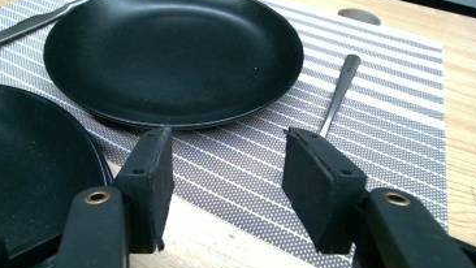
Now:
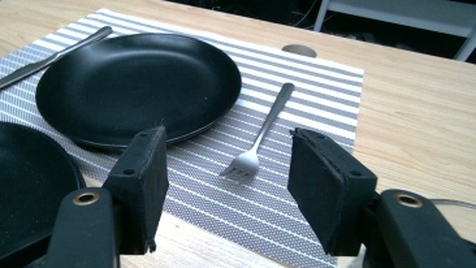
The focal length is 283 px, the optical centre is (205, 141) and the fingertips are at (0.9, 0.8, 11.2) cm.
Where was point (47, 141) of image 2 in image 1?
[59, 113]
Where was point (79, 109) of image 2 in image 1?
[99, 75]
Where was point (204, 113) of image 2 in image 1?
[256, 87]
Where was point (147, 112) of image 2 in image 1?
[184, 82]
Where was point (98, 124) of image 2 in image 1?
[122, 94]
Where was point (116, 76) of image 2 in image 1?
[142, 34]
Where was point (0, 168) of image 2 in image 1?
out of view
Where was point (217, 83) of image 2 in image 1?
[270, 51]
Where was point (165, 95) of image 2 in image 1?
[205, 62]
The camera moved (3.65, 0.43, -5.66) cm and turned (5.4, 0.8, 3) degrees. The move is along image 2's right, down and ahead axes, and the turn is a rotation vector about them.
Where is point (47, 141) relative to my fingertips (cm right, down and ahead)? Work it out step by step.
Same point in image 1: (59, 113)
Lens distortion: small
Without the rotation = (59, 113) rotated by (-5.4, -0.8, -3) degrees = (54, 147)
Parallax in x = 54 - 47 = 7 px, too small to triangulate
Depth ≈ 21.7 cm
Right of the camera = (x - centre x) · depth / focal length = (47 - 205) · 21.7 / 283 = -12.1 cm
Down from the camera = (y - centre y) · depth / focal length = (141 - 141) · 21.7 / 283 = 0.0 cm
Offset = (right, down, depth) - fingertips = (-12.1, 0.0, 21.7) - (0.9, 0.8, 11.2) = (-13.0, -0.8, 10.5) cm
Is that point where the fingertips would close? no
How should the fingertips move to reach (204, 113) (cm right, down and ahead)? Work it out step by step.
Same point in image 1: (256, 87)
Lens distortion: small
Without the rotation = (256, 87) rotated by (-5.4, -0.8, -3) degrees = (249, 112)
Parallax in x = 249 - 204 = 45 px
Pixels from centre = 249 - 205 = 44 px
Depth = (focal length · move right - pixels from centre · move ahead) / parallax = (283 · 3.65 - 44 · (-5.66)) / 45 = (1032.95 - (-249.04)) / 45 = 1281.99 / 45 = 28.5 cm
Right of the camera = (x - centre x) · depth / focal length = (204 - 205) · 28.5 / 283 = -0.1 cm
Down from the camera = (y - centre y) · depth / focal length = (113 - 141) · 28.5 / 283 = -2.8 cm
Offset = (right, down, depth) - fingertips = (-0.1, -2.8, 28.5) - (0.9, 0.8, 11.2) = (-1.0, -3.6, 17.3) cm
Is that point where the fingertips would close? no
